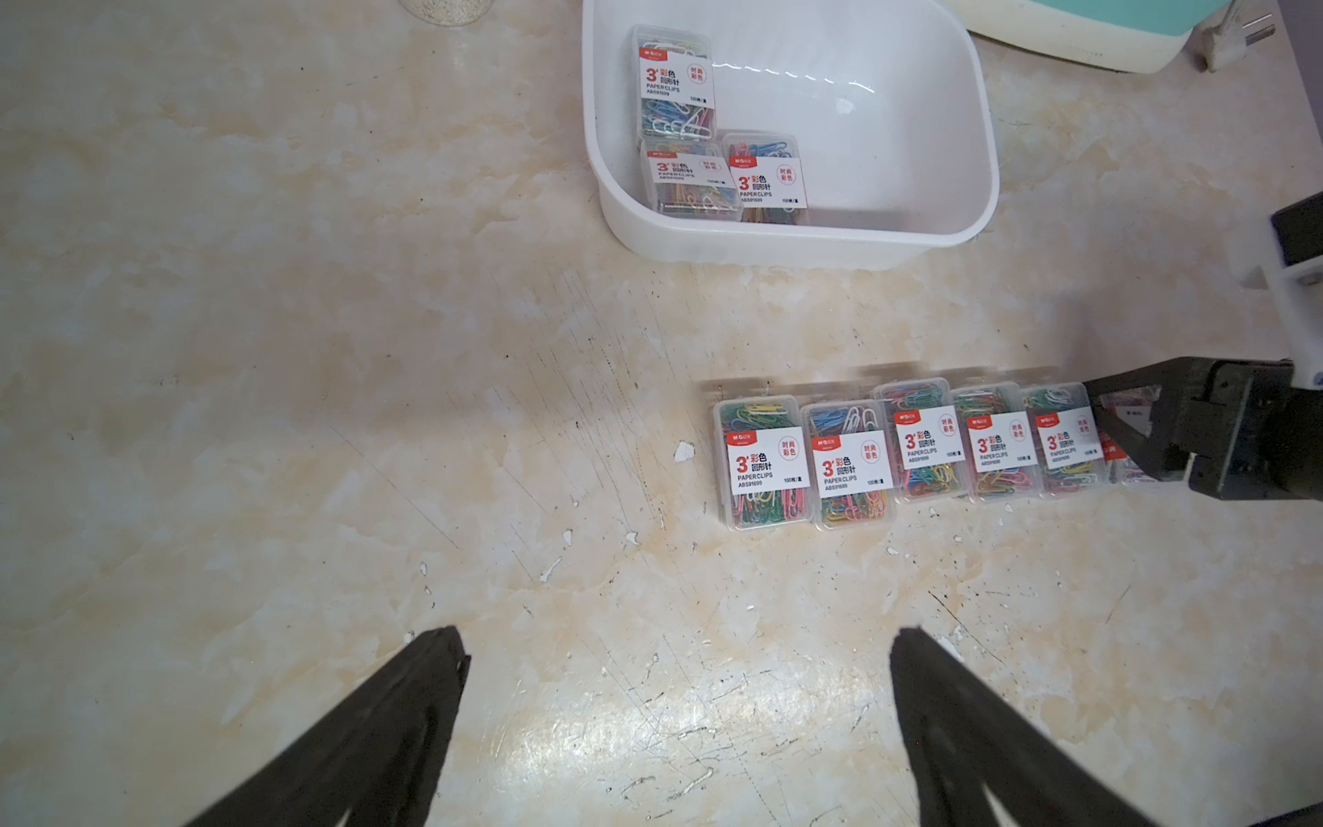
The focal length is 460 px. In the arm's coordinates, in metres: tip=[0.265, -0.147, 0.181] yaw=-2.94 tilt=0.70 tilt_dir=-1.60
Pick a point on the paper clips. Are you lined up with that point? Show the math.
Paper clips: at (925, 453)
Where the gripper would land if lowered vertically: (608, 563)
Gap right in the image ≈ 0.181 m
Gap up in the image ≈ 0.057 m
Image right, in the arm's axes = (cos(yaw), sin(yaw)) = (cos(-2.94), sin(-2.94)) = (-0.980, -0.200)
Image up, in the arm's axes = (-sin(yaw), cos(yaw)) = (0.200, -0.980)
Move = gap right × image right + gap up × image up = 0.181 × (-0.980, -0.200) + 0.057 × (0.200, -0.980) = (-0.166, -0.092) m
Target = tip + move = (0.265, -0.147) + (-0.166, -0.092) = (0.099, -0.239) m
Length of the move = √((-0.166)² + (-0.092)²) = 0.190 m
Lined up (within 0.02 m)? 0.190 ≥ 0.02, so no
